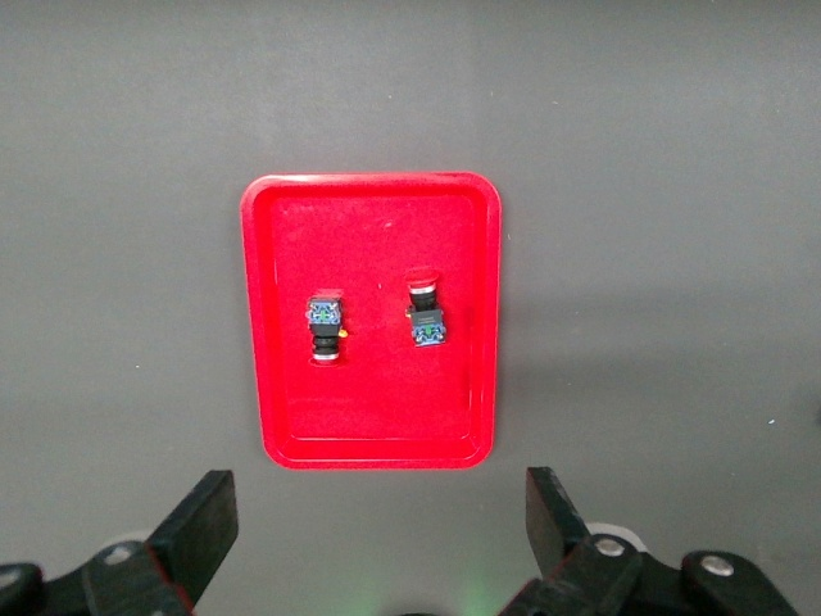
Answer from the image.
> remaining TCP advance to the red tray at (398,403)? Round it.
42 cm.
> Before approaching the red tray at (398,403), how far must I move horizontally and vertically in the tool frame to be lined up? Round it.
Left by 1 cm / down by 8 cm.
